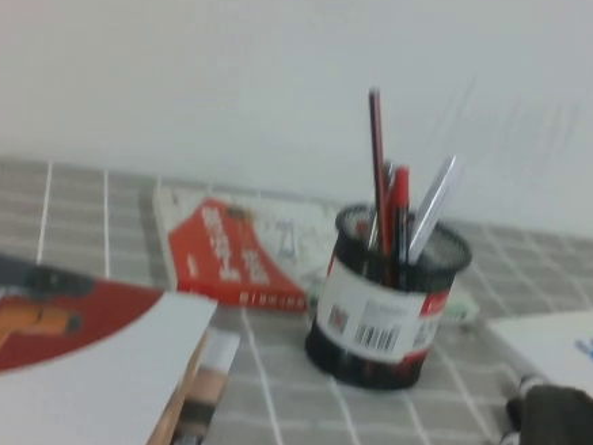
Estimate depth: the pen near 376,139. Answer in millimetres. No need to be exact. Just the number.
542
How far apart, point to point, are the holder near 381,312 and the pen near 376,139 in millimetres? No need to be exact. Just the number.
114
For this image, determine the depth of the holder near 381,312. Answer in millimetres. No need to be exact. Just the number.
517
